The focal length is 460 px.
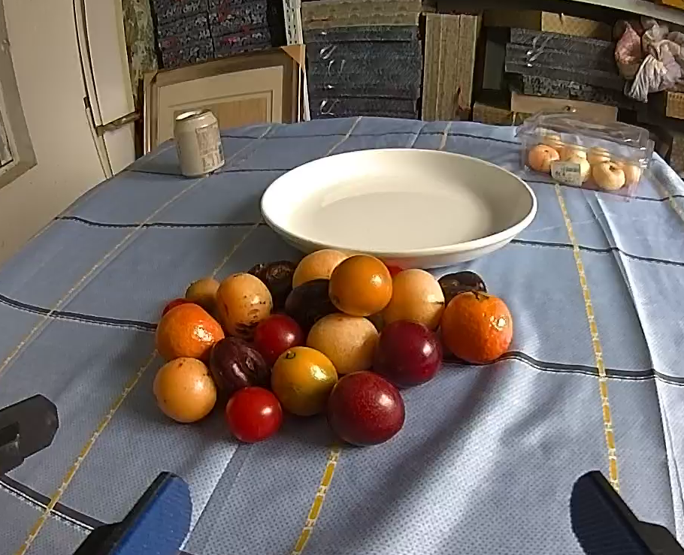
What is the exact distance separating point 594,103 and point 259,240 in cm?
128.5

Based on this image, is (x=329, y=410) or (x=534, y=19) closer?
(x=329, y=410)

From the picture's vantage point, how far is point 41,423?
0.418ft

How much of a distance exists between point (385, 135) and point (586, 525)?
68.4 centimetres

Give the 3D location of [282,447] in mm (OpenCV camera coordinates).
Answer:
(-34, 93, 242)

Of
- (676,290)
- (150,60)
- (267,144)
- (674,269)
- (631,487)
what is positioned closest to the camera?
(631,487)

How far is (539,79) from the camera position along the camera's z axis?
1261 millimetres

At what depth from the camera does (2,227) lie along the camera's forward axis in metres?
1.161

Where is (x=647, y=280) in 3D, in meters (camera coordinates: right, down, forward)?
(0.266, -0.006, 0.342)

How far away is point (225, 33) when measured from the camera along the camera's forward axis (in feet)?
5.046

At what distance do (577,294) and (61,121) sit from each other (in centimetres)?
163.7

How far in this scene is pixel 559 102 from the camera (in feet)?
4.169

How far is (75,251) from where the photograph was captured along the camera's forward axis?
48.2cm

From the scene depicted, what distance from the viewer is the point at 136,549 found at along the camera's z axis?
0.074 m

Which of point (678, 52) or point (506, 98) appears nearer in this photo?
point (678, 52)

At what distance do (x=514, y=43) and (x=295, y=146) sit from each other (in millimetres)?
961

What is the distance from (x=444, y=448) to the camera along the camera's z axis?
0.749ft

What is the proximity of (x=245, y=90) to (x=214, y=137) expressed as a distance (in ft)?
3.178

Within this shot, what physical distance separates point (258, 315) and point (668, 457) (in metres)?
0.274

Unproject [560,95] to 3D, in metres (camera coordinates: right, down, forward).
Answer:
(0.663, -0.600, 1.261)

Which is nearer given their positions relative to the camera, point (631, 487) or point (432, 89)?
point (631, 487)

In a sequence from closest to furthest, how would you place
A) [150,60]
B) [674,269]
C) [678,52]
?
[674,269] → [678,52] → [150,60]

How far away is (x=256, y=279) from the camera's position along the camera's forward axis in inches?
12.60
